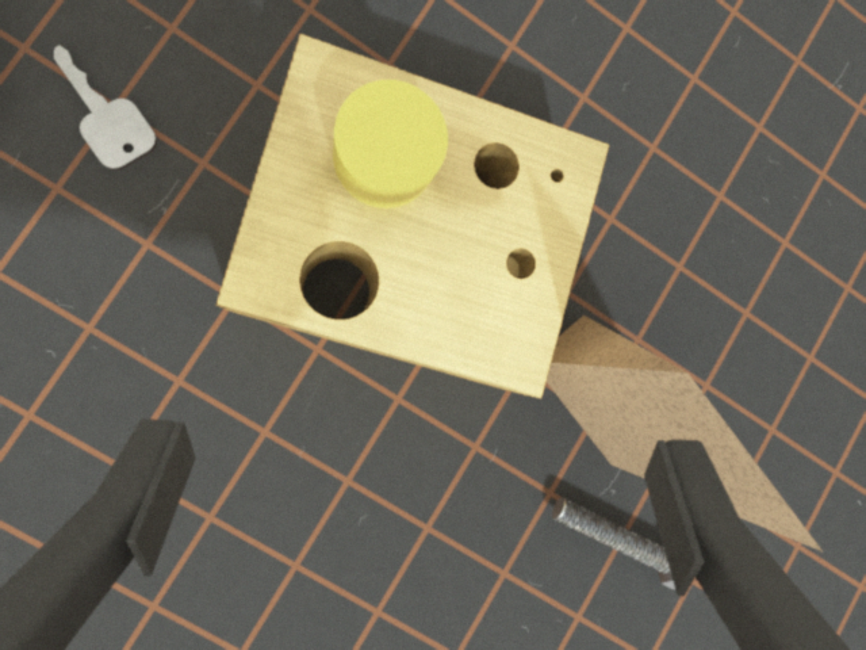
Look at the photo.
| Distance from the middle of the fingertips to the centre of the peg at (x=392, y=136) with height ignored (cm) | 8.5 |
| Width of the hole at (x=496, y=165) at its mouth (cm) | 1.6 |
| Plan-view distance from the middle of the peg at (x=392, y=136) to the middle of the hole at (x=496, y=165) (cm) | 3.9 |
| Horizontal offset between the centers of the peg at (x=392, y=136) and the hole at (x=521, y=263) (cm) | 5.9 |
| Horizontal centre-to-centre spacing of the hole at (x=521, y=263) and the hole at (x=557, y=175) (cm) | 3.4 |
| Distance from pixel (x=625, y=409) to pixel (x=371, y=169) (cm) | 11.1 |
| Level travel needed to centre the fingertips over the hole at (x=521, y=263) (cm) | 6.9 |
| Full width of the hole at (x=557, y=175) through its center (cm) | 0.5 |
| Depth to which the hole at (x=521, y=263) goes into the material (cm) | 2.0 |
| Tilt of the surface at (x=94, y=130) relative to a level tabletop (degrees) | 0 |
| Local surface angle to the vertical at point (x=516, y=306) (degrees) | 90 |
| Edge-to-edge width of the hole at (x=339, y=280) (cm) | 2.6 |
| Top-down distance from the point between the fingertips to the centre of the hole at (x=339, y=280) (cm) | 4.6 |
